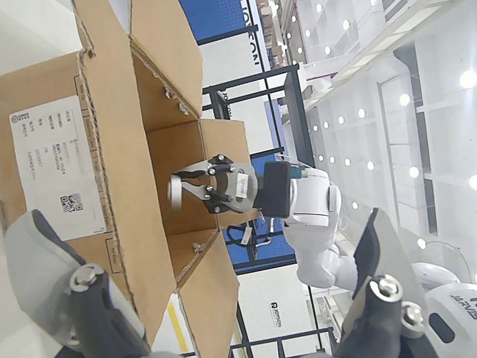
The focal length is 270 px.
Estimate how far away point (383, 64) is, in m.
5.070
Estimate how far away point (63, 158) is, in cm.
24.2
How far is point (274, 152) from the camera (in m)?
3.195
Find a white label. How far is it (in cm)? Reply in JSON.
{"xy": [53, 155], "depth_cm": 24.2}
